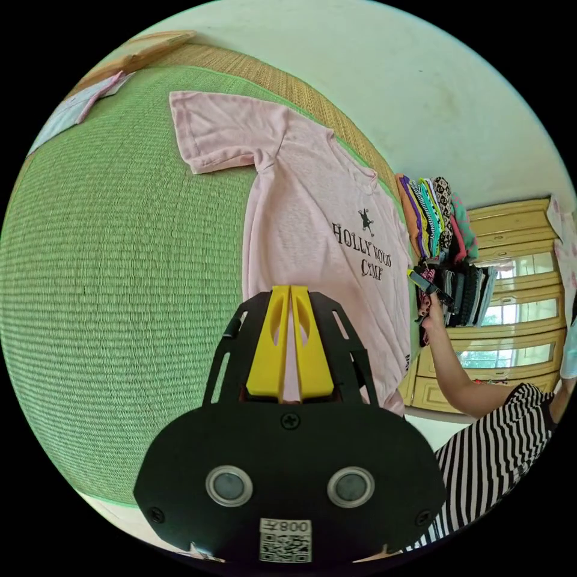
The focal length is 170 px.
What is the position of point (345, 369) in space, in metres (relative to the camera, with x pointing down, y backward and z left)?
(0.033, -0.068, -0.024)

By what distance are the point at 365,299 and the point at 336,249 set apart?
109 mm

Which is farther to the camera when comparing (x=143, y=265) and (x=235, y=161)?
(x=235, y=161)

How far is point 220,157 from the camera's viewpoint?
0.419ft

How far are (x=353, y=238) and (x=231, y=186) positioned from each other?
0.221 meters

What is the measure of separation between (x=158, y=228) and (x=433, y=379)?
1769 millimetres

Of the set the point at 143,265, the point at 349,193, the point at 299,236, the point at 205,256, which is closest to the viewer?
the point at 143,265

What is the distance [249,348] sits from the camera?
0.252 ft

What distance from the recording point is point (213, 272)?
5.49 inches

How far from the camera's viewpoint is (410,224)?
1.951 feet

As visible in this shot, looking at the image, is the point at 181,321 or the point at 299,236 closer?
the point at 181,321

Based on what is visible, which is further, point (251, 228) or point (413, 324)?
point (413, 324)

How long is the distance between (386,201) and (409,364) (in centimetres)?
53.9

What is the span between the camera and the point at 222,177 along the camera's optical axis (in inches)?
5.77

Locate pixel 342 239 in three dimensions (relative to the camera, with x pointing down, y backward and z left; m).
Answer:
(-0.088, -0.262, -0.083)

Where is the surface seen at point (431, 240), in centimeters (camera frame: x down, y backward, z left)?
(-23.3, -57.2, -61.9)

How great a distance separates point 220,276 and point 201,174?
0.363 ft

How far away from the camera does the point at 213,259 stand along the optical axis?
140 mm

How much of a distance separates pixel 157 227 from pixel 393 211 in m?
0.612

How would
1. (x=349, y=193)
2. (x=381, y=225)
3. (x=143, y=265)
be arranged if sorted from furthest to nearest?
(x=381, y=225) > (x=349, y=193) > (x=143, y=265)

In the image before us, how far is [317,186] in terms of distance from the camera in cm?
23.4

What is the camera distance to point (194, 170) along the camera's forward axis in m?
0.123

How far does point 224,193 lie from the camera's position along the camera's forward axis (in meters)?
0.148
